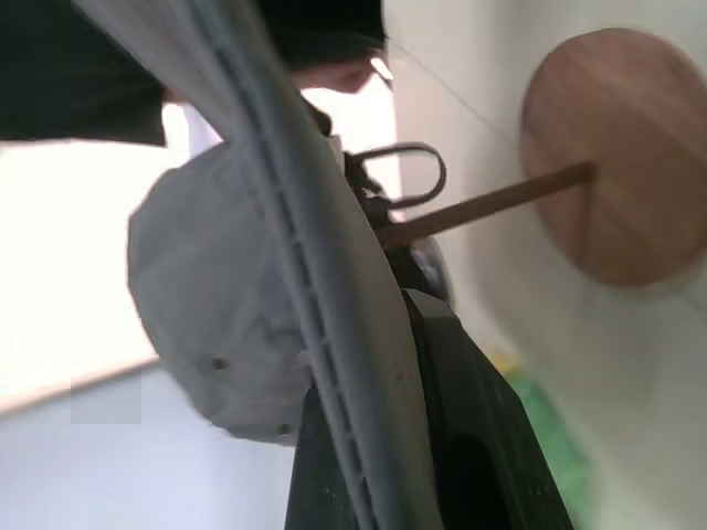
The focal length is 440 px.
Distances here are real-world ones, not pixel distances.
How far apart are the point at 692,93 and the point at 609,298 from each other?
0.122m

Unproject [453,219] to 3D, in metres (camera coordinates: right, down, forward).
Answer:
(0.053, -0.026, 0.234)

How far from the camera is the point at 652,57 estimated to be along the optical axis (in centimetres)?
18.0

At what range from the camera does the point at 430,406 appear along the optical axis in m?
0.063

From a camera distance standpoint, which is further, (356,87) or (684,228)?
(356,87)

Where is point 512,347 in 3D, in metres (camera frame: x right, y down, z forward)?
(0.150, 0.077, 0.412)

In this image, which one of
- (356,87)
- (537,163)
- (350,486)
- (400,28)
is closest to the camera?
(350,486)

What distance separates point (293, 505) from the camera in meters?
0.058

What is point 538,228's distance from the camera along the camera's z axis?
0.303 m

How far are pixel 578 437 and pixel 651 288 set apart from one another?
0.172 m

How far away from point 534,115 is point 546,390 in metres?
0.232

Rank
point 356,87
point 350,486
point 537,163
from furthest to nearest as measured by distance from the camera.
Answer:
point 356,87 → point 537,163 → point 350,486

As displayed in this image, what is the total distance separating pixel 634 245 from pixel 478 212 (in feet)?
0.261

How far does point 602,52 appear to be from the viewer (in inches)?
7.96

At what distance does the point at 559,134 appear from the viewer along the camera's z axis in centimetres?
24.9

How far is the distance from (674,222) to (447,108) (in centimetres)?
23.7

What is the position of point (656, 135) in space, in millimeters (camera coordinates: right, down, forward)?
(132, -58, 188)

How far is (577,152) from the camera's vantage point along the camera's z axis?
239 millimetres

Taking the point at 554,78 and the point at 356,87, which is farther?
the point at 356,87

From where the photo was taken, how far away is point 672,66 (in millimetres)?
174

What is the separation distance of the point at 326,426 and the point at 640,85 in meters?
0.207

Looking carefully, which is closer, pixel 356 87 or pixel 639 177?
pixel 639 177

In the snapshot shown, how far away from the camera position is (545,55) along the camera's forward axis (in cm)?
24.3
